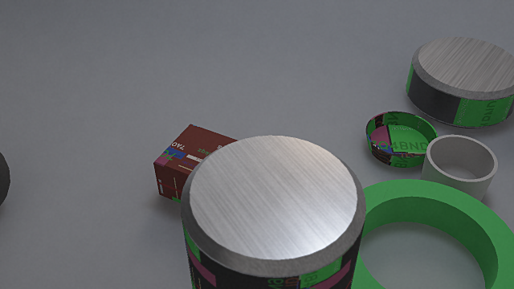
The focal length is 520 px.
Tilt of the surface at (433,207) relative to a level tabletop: 90 deg
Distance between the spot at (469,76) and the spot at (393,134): 7.2 centimeters
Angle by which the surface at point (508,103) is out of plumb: 1 deg
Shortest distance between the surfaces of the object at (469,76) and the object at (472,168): 3.9 centimeters
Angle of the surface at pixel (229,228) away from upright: 90 deg
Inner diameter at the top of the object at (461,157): 4.0 centimeters
